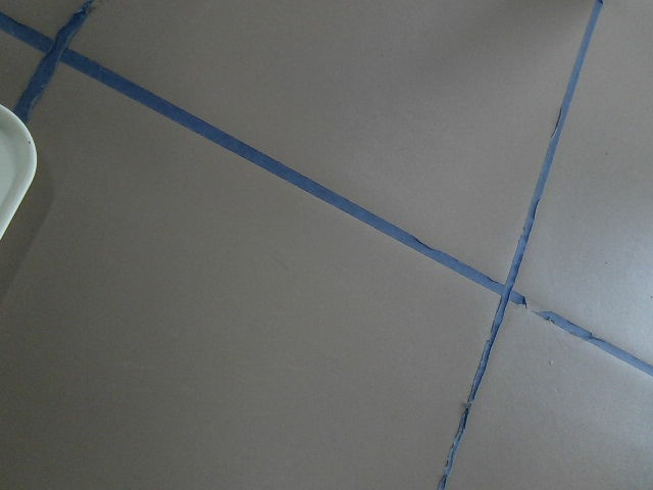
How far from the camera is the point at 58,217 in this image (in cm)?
29.3

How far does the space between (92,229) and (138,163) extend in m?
0.051

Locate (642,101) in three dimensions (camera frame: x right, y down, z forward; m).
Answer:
(0.349, -0.162, 0.522)

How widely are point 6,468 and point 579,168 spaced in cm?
53.2

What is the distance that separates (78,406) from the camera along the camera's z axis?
0.296 meters

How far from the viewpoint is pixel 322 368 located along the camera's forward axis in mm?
363

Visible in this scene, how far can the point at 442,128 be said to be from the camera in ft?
1.348

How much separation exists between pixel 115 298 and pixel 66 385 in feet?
0.195

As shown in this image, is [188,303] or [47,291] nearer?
[47,291]

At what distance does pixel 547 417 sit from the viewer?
0.458 meters

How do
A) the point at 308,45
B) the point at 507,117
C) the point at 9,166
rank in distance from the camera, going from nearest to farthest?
the point at 9,166 → the point at 308,45 → the point at 507,117

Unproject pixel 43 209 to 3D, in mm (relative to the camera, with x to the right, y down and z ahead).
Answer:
(-173, -23, 289)

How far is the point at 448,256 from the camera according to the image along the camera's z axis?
16.22 inches

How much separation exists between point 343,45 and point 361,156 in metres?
0.088

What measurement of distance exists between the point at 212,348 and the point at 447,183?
23.8 centimetres

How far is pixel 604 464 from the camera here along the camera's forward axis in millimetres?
491

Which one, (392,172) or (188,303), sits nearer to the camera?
(188,303)

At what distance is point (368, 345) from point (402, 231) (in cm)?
9.7

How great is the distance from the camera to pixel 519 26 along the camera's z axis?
1.473 ft

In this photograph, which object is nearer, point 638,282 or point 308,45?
point 308,45

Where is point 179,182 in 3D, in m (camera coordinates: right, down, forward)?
(-0.100, -0.044, 0.322)

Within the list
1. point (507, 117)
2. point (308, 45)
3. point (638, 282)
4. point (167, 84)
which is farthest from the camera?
point (638, 282)

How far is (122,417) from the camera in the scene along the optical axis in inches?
12.05
